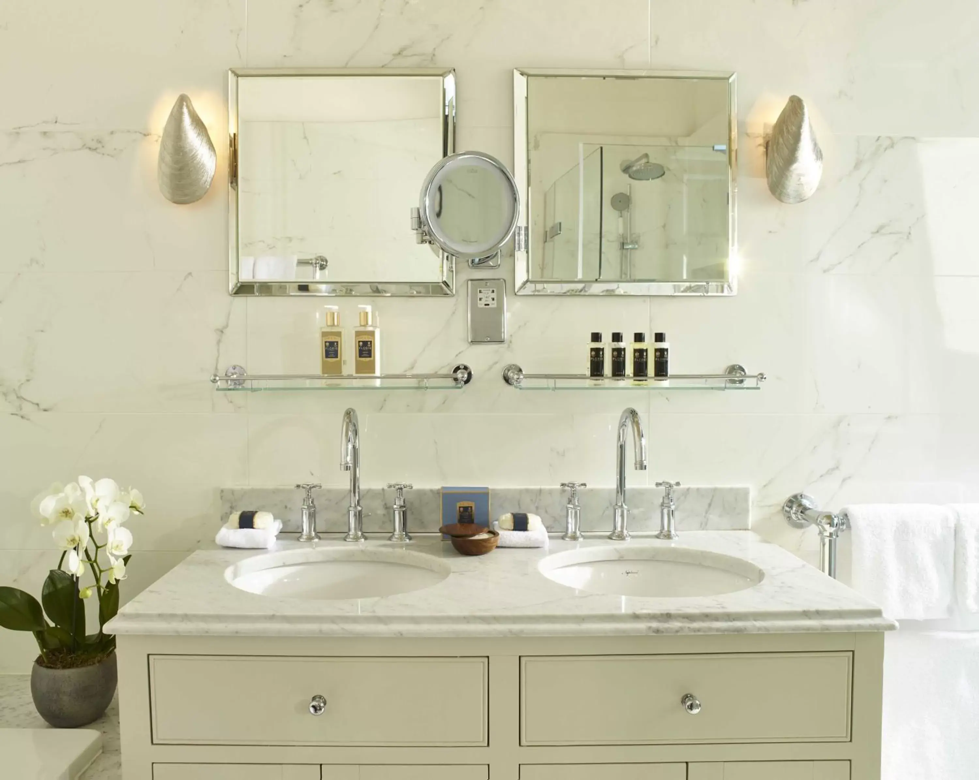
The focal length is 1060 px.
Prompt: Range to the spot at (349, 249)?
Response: 2.24 meters

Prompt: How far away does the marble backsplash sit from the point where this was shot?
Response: 2.26 meters

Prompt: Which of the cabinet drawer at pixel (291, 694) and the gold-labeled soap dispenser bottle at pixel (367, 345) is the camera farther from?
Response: The gold-labeled soap dispenser bottle

